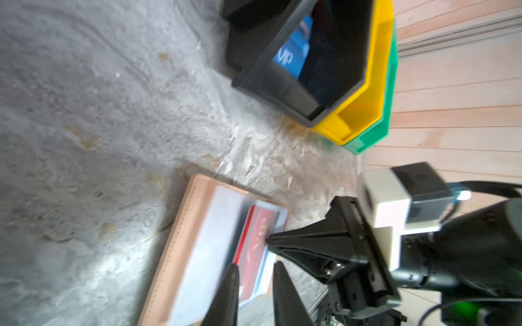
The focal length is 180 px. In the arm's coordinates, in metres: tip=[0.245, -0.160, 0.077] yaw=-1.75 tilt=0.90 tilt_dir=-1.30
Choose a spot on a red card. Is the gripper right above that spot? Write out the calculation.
Red card: pixel (260, 220)
Where the gripper would land: (193, 237)
Gap right in the image ≈ 0.069 m
Gap up in the image ≈ -0.008 m (as if seen from straight overhead; perspective puts the point's pixel above the landing spot)
Image right, in the arm's axes = (cos(yaw), sin(yaw)) = (cos(-1.75), sin(-1.75)) = (-0.178, -0.984)
Image up, in the arm's axes = (-sin(yaw), cos(yaw)) = (0.984, -0.178)
Move = gap right * image right + gap up * image up = 0.069 * (-0.178, -0.984) + (-0.008) * (0.984, -0.178) = (-0.020, -0.066) m
New position = tip + move = (0.245, -0.160) + (-0.020, -0.066) = (0.225, -0.226) m
Length of the move = sqrt((-0.020)^2 + (-0.066)^2) = 0.069 m
Lined up (within 0.02 m)? 0.069 >= 0.02, so no
